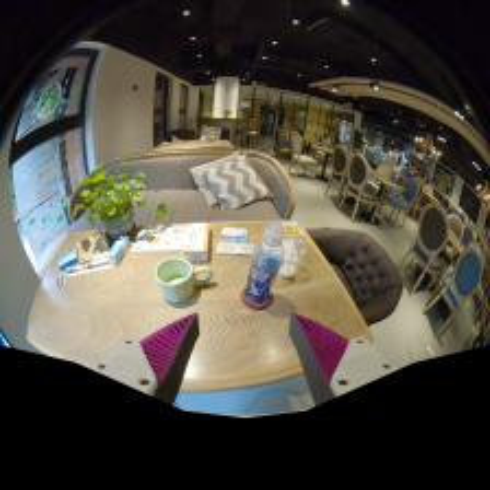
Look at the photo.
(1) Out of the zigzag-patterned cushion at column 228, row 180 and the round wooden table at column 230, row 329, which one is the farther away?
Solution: Looks like the zigzag-patterned cushion.
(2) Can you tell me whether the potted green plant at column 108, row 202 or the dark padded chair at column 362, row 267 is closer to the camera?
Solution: The potted green plant is closer.
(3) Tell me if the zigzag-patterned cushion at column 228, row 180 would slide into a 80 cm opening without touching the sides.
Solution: yes
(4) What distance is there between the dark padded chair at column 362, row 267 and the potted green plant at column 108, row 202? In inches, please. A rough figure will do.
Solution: About 47 in, straight-line.
